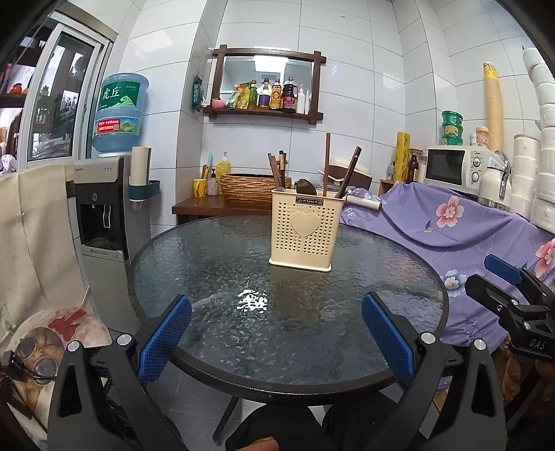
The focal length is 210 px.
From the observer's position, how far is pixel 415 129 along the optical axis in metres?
1.166

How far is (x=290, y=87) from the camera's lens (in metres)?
1.094

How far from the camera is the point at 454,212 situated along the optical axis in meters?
0.695

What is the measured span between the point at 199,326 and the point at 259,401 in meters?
0.129

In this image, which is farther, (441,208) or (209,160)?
(209,160)

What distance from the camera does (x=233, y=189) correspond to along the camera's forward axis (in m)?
0.986

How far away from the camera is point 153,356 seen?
0.219 ft

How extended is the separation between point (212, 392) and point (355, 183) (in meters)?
1.313

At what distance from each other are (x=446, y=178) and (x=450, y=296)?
661 mm

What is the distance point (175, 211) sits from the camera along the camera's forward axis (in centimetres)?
93.4

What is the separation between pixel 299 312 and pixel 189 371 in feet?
0.589

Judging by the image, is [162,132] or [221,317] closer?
[221,317]

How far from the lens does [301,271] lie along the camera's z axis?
43.3 cm

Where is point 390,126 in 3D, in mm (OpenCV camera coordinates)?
(852, -801, 1285)

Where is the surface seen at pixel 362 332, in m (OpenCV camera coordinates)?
(0.121, 0.141, 0.260)

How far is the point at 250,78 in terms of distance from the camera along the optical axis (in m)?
1.152

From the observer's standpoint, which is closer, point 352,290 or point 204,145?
point 352,290
